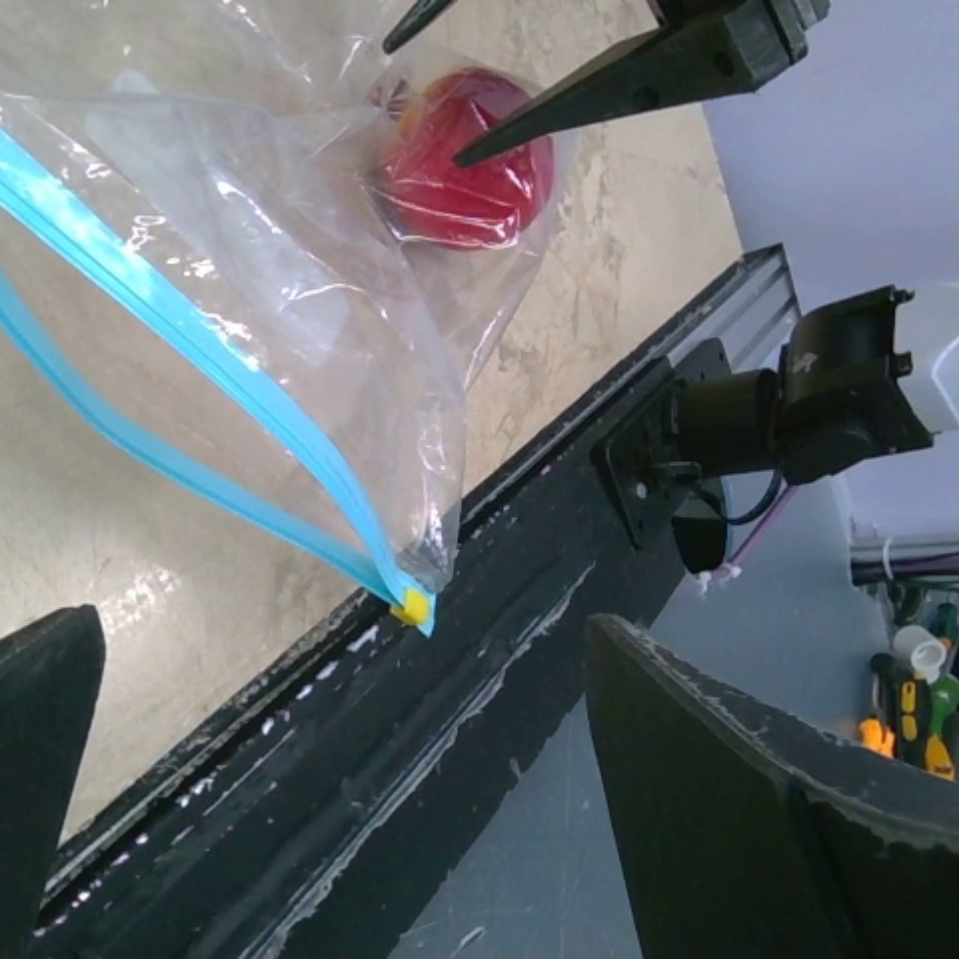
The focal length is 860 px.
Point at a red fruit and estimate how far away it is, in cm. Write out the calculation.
Location: (468, 208)
Edges: (467, 68), (467, 248)
Span in pixels = 248 - 68 = 180 px
Real span ≈ 7.0 cm
Depth = focal length · real span / span in pixels = 860 · 7.0 / 180 = 33.4 cm
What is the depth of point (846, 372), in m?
0.444
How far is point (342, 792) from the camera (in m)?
0.334
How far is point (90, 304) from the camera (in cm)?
28.2
